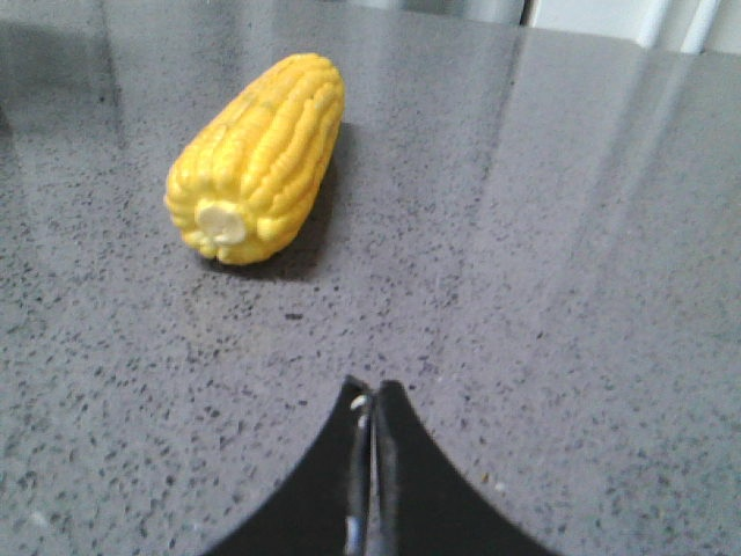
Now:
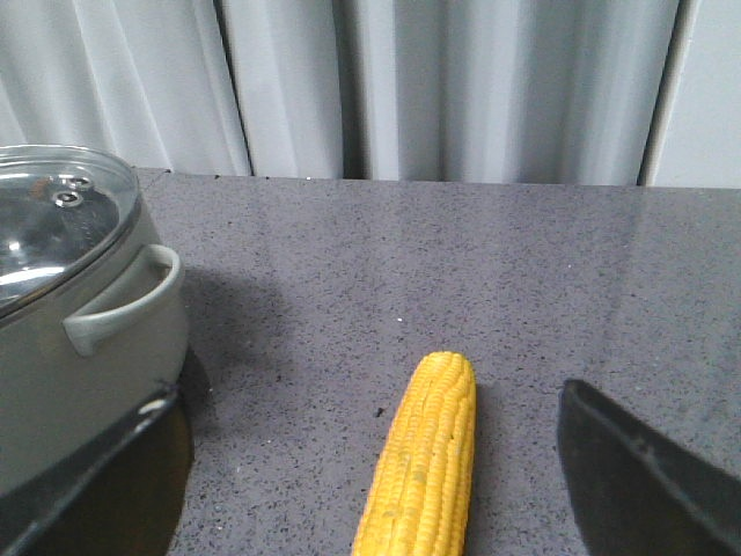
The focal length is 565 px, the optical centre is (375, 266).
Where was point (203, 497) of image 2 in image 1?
out of view
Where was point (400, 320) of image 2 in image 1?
hidden
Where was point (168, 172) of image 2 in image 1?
out of view
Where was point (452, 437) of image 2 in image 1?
[312, 97]
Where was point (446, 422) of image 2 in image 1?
[306, 85]
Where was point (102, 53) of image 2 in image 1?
out of view
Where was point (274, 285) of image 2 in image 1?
[109, 40]
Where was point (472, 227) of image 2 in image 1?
[352, 29]
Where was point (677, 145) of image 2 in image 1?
out of view
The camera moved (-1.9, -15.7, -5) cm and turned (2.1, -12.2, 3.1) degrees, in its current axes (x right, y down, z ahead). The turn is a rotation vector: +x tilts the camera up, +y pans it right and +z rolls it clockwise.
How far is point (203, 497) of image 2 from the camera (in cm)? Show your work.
Match in image 1: out of view, so can't triangulate
Depth by eye ~ 33.2 cm
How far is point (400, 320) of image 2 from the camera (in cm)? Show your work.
Match in image 1: hidden, so can't triangulate
Depth by eye ~ 45.2 cm
